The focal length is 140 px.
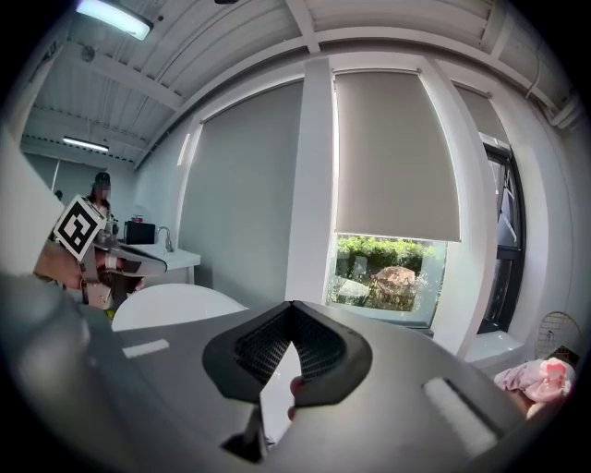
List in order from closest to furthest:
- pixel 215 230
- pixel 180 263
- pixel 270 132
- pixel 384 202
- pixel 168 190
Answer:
pixel 384 202
pixel 180 263
pixel 270 132
pixel 215 230
pixel 168 190

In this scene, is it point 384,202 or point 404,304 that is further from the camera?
point 404,304

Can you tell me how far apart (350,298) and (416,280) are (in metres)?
0.50

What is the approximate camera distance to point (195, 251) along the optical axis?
1.31 meters

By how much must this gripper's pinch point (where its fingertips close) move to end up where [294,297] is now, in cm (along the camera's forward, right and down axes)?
(60.0, 1.4, 29.1)

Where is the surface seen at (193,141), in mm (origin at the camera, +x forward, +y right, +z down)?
(1463, -1362, -1250)

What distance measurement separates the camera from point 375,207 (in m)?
0.72

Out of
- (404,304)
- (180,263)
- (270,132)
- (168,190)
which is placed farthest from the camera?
(168,190)

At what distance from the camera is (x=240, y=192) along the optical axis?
1.09m

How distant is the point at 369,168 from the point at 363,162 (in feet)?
0.19

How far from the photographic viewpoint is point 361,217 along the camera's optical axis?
2.456ft

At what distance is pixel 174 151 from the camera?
149.8 centimetres

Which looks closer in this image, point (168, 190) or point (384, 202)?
point (384, 202)

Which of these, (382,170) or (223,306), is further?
(223,306)

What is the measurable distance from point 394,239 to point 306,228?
0.66m

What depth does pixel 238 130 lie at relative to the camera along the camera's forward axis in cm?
117.6

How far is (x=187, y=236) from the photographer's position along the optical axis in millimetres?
1388

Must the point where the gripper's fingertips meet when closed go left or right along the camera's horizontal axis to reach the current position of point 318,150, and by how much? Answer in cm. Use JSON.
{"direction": "right", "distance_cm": 14.7}

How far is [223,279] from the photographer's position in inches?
44.53

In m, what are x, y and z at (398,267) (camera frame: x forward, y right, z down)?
(0.817, 0.733, 0.240)

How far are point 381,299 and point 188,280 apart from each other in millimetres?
1543

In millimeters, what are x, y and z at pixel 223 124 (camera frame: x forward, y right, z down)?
(1301, -829, -1292)

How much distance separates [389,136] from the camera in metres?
0.68

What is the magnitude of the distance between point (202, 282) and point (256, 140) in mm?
1466

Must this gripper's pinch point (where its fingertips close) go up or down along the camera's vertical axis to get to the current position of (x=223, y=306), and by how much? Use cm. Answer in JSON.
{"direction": "down", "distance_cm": 42.3}

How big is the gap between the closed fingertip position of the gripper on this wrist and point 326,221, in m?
0.60

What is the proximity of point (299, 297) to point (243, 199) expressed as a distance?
0.85m
